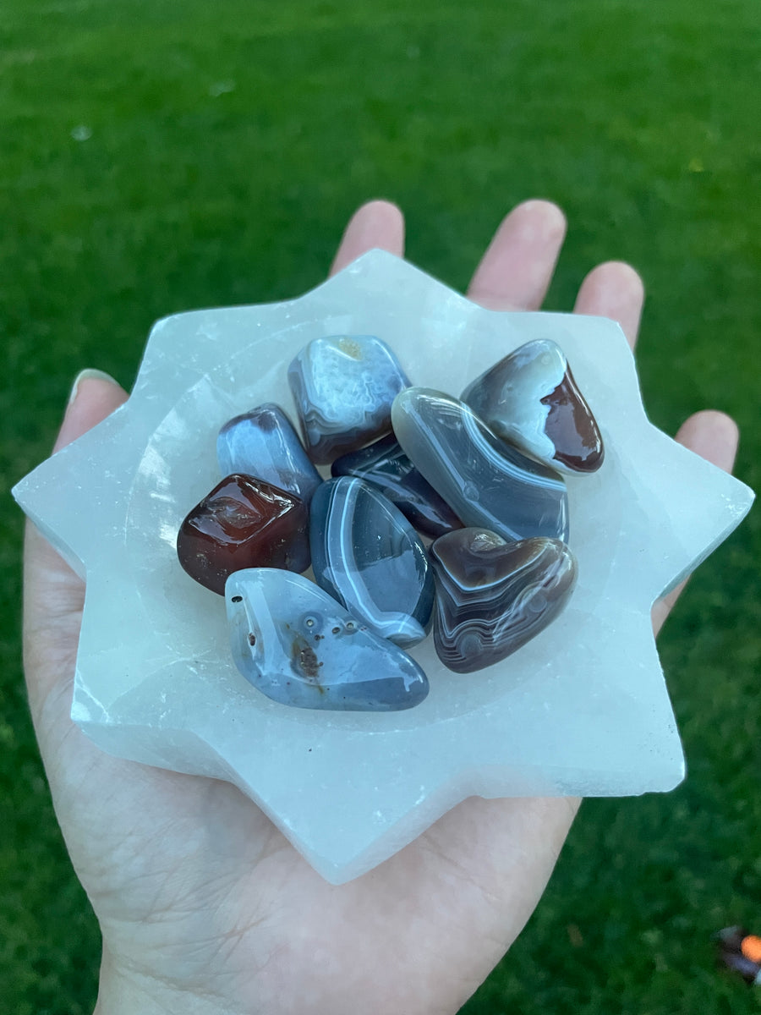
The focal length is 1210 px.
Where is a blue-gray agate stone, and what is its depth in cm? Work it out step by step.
Position in the image: (313, 646)
Edges: (225, 598), (418, 704)
Span in pixels = √((418 − 225)² + (704 − 598)²) = 220 px
Actual span ≈ 3.7 cm
Distance = focal length × actual span ÷ span in pixels = 1210 × 3.7 ÷ 220 = 20.4 cm
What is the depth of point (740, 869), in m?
0.269
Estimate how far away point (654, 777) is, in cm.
19.6
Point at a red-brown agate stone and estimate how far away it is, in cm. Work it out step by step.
Position in the image: (243, 531)
Edges: (177, 549), (308, 514)
Span in pixels = √((308 − 177)² + (549 − 514)²) = 136 px
Actual span ≈ 2.3 cm
Distance = focal length × actual span ÷ span in pixels = 1210 × 2.3 ÷ 136 = 20.5 cm
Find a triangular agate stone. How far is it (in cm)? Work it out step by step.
Position in the image: (495, 594)
Edges: (435, 641), (561, 542)
Span in pixels = √((561 − 435)² + (641 − 542)²) = 160 px
Actual span ≈ 2.7 cm
Distance = focal length × actual span ÷ span in pixels = 1210 × 2.7 ÷ 160 = 20.4 cm
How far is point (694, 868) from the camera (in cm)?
27.0
